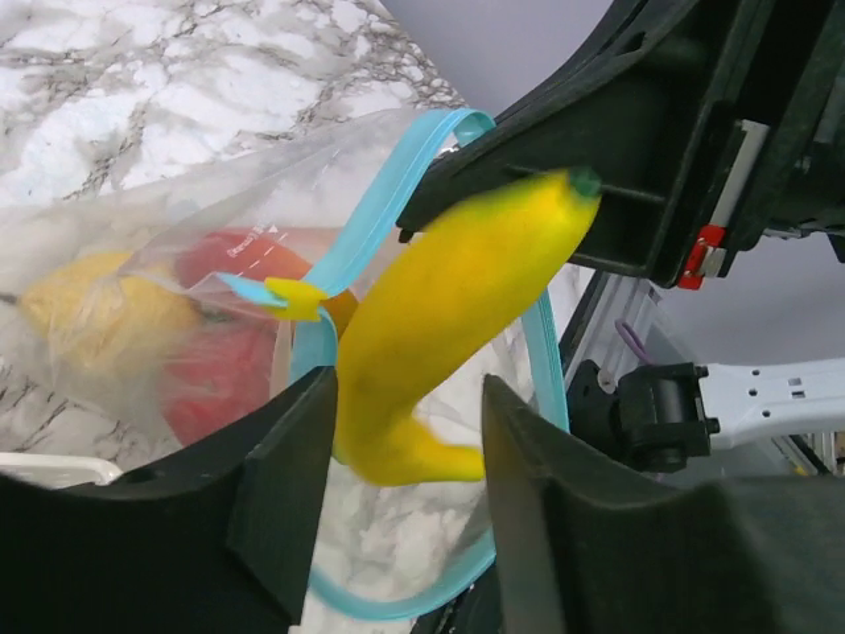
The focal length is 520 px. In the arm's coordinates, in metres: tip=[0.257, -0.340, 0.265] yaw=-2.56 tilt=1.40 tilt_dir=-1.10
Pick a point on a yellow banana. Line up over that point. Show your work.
Yellow banana: pixel (449, 304)
Where the gripper would land: (374, 405)
Gap right in the image ≈ 0.003 m
Gap up in the image ≈ 0.019 m
Image right, in the arm's axes = (cos(yaw), sin(yaw)) = (cos(-2.56), sin(-2.56)) = (-0.836, -0.549)
Image up, in the arm's axes = (-sin(yaw), cos(yaw)) = (0.549, -0.836)
Move = gap right × image right + gap up × image up = 0.003 × (-0.836, -0.549) + 0.019 × (0.549, -0.836) = (0.008, -0.018) m
Target = tip + move = (0.257, -0.340) + (0.008, -0.018) = (0.265, -0.358) m
Length of the move = √(0.008² + (-0.018)²) = 0.01970 m
Lined up before moving (within 0.02 m)? 0.01970 < 0.02, so yes
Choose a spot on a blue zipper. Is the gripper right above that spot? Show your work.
Blue zipper: pixel (390, 185)
Where the gripper would land: (374, 405)
Gap right in the image ≈ -0.017 m, after correcting for the viewing angle (in raw pixels, the point is right of the landing spot)
Gap up in the image ≈ 0.052 m
Image right, in the arm's axes = (cos(yaw), sin(yaw)) = (cos(-2.56), sin(-2.56)) = (-0.836, -0.549)
Image up, in the arm's axes = (-sin(yaw), cos(yaw)) = (0.549, -0.836)
Move = gap right × image right + gap up × image up = -0.017 × (-0.836, -0.549) + 0.052 × (0.549, -0.836) = (0.043, -0.034) m
Target = tip + move = (0.257, -0.340) + (0.043, -0.034) = (0.300, -0.374) m
Length of the move = √(0.043² + (-0.034)²) = 0.055 m
Lined up (within 0.02 m)? 0.055 ≥ 0.02, so no
